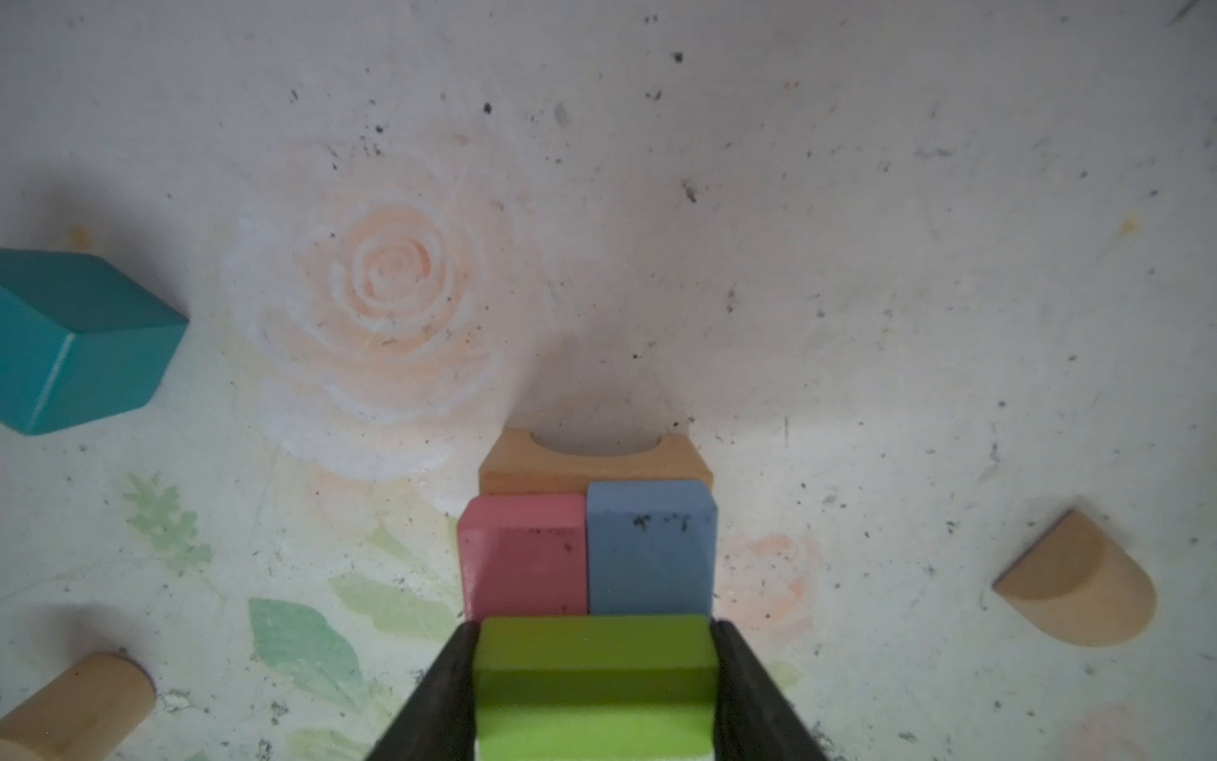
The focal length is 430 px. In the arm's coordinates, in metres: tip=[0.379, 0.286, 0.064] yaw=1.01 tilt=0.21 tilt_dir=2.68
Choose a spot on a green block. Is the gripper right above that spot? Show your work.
Green block: pixel (585, 685)
Where the gripper would land: (591, 648)
Offset right in the picture ≈ -0.001 m
Offset up in the picture ≈ 0.000 m
Picture right, in the arm's axes = (cos(yaw), sin(yaw)) = (cos(1.01), sin(1.01)) = (0.532, 0.847)
Picture up, in the arm's axes = (-sin(yaw), cos(yaw)) = (-0.847, 0.532)
Move = offset right × picture right + offset up × picture up = -0.001 × (0.532, 0.847) + 0.000 × (-0.847, 0.532) = (-0.001, -0.001) m
New position = tip + move = (0.379, 0.286) + (-0.001, -0.001) = (0.378, 0.285) m
Length of the move = √((-0.001)² + (-0.001)²) = 0.001 m
Lined up (within 0.02 m)? 0.001 < 0.02, so yes
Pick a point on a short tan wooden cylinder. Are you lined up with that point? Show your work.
Short tan wooden cylinder: pixel (116, 695)
Where the gripper would land: (591, 648)
Offset right in the picture ≈ -0.165 m
Offset up in the picture ≈ -0.054 m
Picture right, in the arm's axes = (cos(yaw), sin(yaw)) = (cos(1.01), sin(1.01)) = (0.532, 0.847)
Picture up, in the arm's axes = (-sin(yaw), cos(yaw)) = (-0.847, 0.532)
Move = offset right × picture right + offset up × picture up = -0.165 × (0.532, 0.847) + (-0.054) × (-0.847, 0.532) = (-0.042, -0.168) m
New position = tip + move = (0.379, 0.286) + (-0.042, -0.168) = (0.337, 0.118) m
Length of the move = √((-0.042)² + (-0.168)²) = 0.173 m
Lined up (within 0.02 m)? 0.173 ≥ 0.02, so no
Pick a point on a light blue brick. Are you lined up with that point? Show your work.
Light blue brick: pixel (653, 521)
Where the gripper would land: (591, 648)
Offset right in the picture ≈ 0.013 m
Offset up in the picture ≈ 0.026 m
Picture right, in the arm's axes = (cos(yaw), sin(yaw)) = (cos(1.01), sin(1.01)) = (0.532, 0.847)
Picture up, in the arm's axes = (-sin(yaw), cos(yaw)) = (-0.847, 0.532)
Move = offset right × picture right + offset up × picture up = 0.013 × (0.532, 0.847) + 0.026 × (-0.847, 0.532) = (-0.015, 0.025) m
New position = tip + move = (0.379, 0.286) + (-0.015, 0.025) = (0.364, 0.311) m
Length of the move = √((-0.015)² + 0.025²) = 0.029 m
Lined up (within 0.02 m)? 0.029 ≥ 0.02, so no
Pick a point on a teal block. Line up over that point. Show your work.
Teal block: pixel (90, 337)
Where the gripper would land: (591, 648)
Offset right in the picture ≈ -0.119 m
Offset up in the picture ≈ 0.062 m
Picture right, in the arm's axes = (cos(yaw), sin(yaw)) = (cos(1.01), sin(1.01)) = (0.532, 0.847)
Picture up, in the arm's axes = (-sin(yaw), cos(yaw)) = (-0.847, 0.532)
Move = offset right × picture right + offset up × picture up = -0.119 × (0.532, 0.847) + 0.062 × (-0.847, 0.532) = (-0.116, -0.068) m
New position = tip + move = (0.379, 0.286) + (-0.116, -0.068) = (0.263, 0.218) m
Length of the move = √((-0.116)² + (-0.068)²) = 0.134 m
Lined up already (within 0.02 m)? 0.134 ≥ 0.02, so no
